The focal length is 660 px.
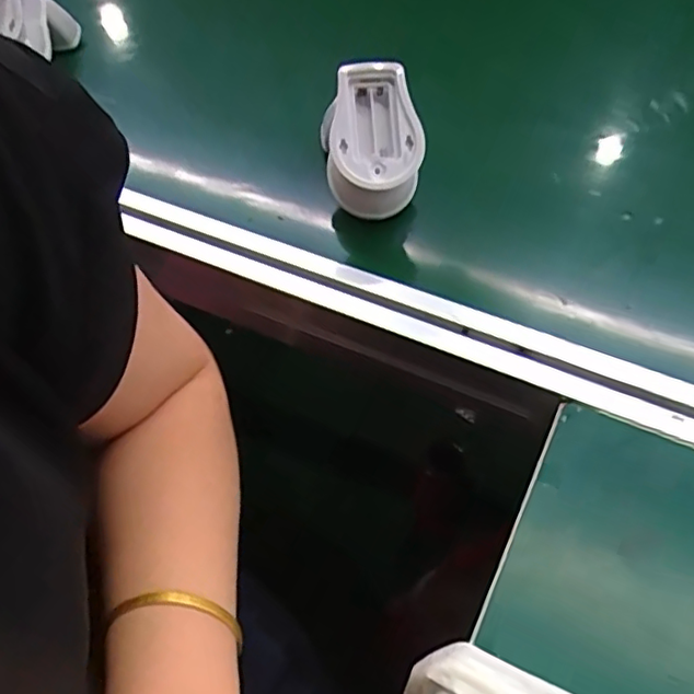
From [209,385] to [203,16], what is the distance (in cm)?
86.5

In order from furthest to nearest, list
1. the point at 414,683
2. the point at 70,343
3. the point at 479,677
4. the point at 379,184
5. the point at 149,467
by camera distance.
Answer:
the point at 379,184 > the point at 414,683 > the point at 149,467 > the point at 479,677 > the point at 70,343

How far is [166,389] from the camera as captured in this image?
1.172ft

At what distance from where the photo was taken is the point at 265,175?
107.7cm

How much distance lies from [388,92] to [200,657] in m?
0.35

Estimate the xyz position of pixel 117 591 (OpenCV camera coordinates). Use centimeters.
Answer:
(-10.2, 10.9, 29.4)

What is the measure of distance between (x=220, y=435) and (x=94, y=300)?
0.417 feet

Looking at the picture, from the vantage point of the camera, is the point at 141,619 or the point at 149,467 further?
the point at 149,467

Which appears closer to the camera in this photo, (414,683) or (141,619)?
(141,619)

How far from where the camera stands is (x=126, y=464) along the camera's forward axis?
318mm

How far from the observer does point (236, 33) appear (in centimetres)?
101.7

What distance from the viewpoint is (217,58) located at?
3.411ft

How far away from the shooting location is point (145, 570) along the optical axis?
297 mm

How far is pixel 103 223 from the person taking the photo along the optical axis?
27.2cm

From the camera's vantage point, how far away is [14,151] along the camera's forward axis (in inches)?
9.02

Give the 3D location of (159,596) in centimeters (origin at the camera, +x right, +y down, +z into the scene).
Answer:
(-8.3, 11.0, 29.1)

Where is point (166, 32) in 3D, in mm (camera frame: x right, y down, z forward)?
(-296, -517, 1084)

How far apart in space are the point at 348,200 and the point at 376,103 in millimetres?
68

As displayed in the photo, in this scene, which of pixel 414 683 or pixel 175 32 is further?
pixel 175 32

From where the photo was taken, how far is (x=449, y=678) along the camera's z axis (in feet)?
0.97

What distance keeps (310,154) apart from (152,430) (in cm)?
77.0

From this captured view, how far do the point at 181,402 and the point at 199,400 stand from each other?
1.3 cm

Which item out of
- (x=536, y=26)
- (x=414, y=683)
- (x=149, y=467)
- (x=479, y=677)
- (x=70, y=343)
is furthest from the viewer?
(x=536, y=26)
